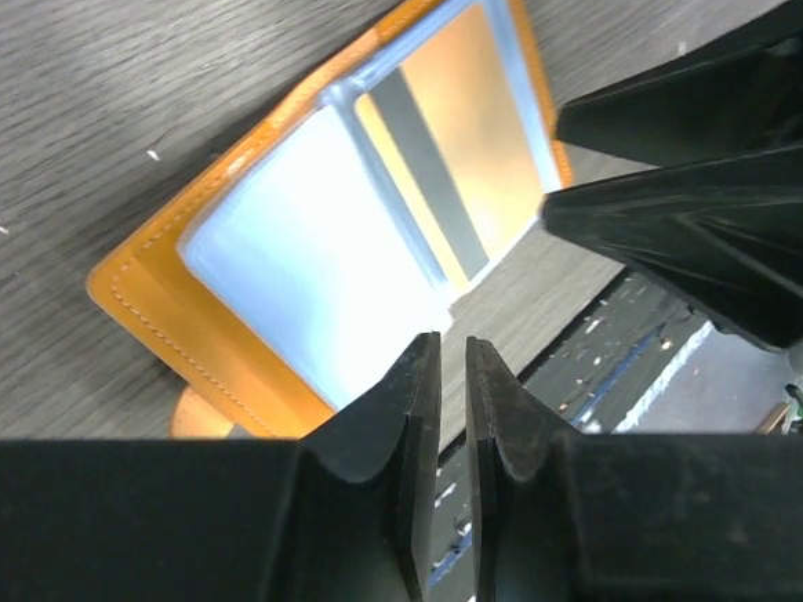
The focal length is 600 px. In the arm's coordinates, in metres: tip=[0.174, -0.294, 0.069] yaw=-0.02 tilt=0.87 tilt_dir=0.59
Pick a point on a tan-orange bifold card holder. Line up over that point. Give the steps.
Tan-orange bifold card holder: pixel (157, 283)
Spot straight below the gripper: (344, 289)
Offset right in the picture ≈ -0.050 m
Offset up in the picture ≈ 0.017 m
Picture right, in the arm's axes = (cos(yaw), sin(yaw)) = (cos(-0.02), sin(-0.02)) = (1.000, -0.020)
Picture up, in the arm's axes = (-sin(yaw), cos(yaw)) = (0.020, 1.000)
Move = offset right × picture right + offset up × picture up = -0.050 × (1.000, -0.020) + 0.017 × (0.020, 1.000) = (-0.050, 0.018) m
Goal = tip + move = (0.174, -0.294) + (-0.050, 0.018) = (0.124, -0.276) m
Length of the move = √((-0.050)² + 0.018²) = 0.053 m
Lined up before the move (within 0.02 m)? 0.053 ≥ 0.02, so no
